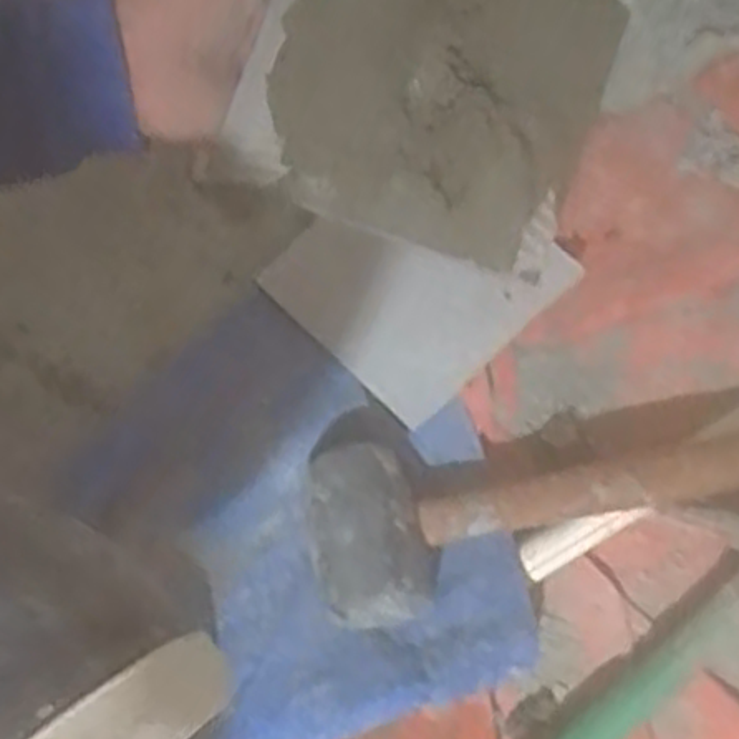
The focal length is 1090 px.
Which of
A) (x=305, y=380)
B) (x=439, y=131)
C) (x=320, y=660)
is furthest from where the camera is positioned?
(x=305, y=380)

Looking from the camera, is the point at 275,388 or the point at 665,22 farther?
the point at 665,22

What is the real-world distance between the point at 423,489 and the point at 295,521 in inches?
3.25

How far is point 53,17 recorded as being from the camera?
1.399 ft

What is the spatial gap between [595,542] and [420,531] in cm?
10.2

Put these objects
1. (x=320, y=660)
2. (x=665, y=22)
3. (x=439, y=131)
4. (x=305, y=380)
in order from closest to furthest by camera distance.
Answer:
(x=439, y=131)
(x=320, y=660)
(x=305, y=380)
(x=665, y=22)

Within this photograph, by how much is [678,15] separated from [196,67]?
445 mm

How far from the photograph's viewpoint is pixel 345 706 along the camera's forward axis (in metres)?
0.581

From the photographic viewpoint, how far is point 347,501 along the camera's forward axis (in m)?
0.597

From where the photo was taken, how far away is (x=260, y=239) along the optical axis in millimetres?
723

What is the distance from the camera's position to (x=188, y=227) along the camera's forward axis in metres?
0.735

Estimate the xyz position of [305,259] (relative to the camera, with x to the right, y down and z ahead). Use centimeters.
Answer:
(-4.1, -7.2, 70.7)

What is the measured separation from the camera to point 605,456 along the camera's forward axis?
2.121 feet

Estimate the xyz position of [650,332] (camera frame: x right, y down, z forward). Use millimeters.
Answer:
(180, -24, 693)

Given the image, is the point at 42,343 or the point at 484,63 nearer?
the point at 484,63

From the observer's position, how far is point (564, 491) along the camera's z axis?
2.020 ft

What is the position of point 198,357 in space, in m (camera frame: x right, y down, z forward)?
(-0.111, -0.008, 0.704)

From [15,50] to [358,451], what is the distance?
0.965ft

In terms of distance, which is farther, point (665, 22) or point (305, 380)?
point (665, 22)

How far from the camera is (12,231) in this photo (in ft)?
2.415

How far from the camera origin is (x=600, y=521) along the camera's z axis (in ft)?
2.014

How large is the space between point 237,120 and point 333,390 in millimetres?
254

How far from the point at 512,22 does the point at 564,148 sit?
55 mm
